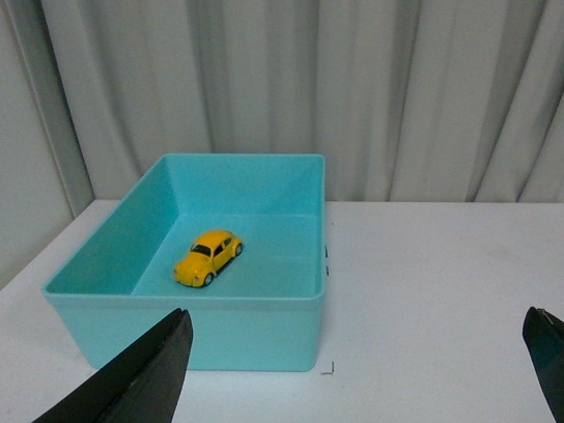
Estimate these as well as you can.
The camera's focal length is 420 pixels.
<question>In terms of width, is the toy smaller than 0.078 m? True or false?</question>
<answer>true</answer>
<question>To place the teal bin at (136, 285) at the horizontal centre of the image, should we move it left or right?</question>
<answer>right</answer>
<question>From the toy at (217, 247) to the teal bin at (136, 285): what is the 3D move in camera-relative left/right, up/down and forward/back? Answer in m.</question>
<answer>left: 0.098 m; down: 0.047 m; forward: 0.001 m</answer>
